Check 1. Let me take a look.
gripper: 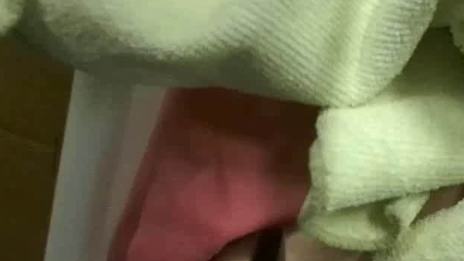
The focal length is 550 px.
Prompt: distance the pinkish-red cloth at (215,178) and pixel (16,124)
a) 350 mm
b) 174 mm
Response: b

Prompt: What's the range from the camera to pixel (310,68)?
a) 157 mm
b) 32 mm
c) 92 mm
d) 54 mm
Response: a

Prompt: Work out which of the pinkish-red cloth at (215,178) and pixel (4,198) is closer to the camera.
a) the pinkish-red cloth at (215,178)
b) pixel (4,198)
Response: a

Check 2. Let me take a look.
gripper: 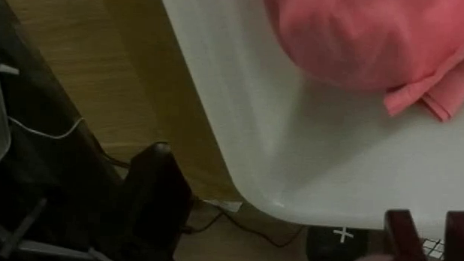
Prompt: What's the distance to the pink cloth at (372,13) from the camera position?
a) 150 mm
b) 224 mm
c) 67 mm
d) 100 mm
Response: b

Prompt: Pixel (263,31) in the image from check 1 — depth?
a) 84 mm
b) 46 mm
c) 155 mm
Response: c

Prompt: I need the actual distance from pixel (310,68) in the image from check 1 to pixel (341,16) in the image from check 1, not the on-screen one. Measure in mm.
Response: 17 mm.

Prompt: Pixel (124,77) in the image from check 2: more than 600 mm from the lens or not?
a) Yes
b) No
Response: a

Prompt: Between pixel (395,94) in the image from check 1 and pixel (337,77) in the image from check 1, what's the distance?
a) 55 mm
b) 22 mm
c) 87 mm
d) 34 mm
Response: b

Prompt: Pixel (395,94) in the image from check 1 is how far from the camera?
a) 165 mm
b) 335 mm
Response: a

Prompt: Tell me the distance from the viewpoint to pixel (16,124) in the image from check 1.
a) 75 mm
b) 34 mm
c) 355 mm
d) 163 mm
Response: c

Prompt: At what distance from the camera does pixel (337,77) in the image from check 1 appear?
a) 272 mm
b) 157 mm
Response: b

